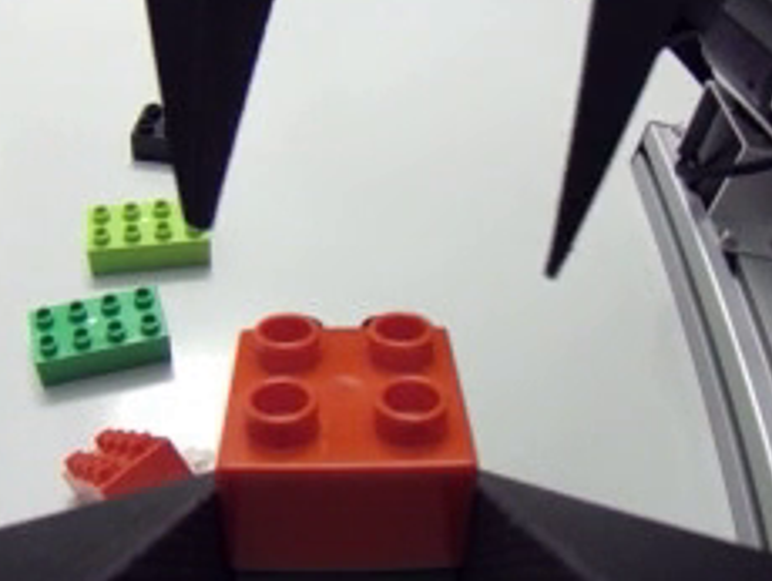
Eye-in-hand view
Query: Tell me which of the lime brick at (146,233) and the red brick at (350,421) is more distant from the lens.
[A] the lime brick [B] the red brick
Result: A
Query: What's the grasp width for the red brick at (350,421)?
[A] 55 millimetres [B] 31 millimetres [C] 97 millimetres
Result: B
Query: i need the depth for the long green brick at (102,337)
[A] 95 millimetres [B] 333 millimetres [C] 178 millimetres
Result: B
